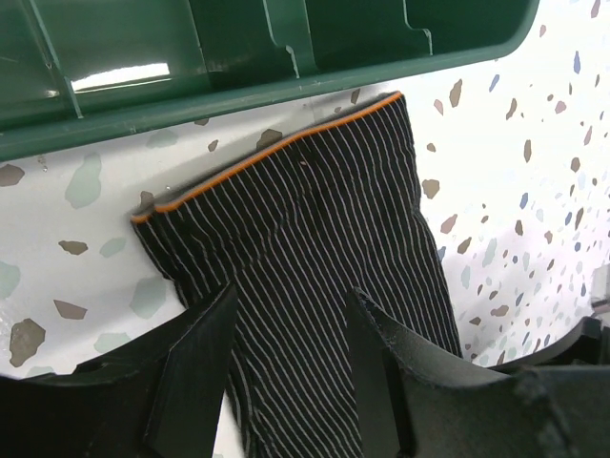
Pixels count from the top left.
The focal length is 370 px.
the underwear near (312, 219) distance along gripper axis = 0.062 metres
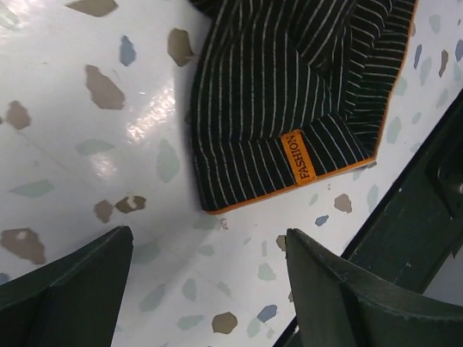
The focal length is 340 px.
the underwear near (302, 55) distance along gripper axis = 0.056 metres
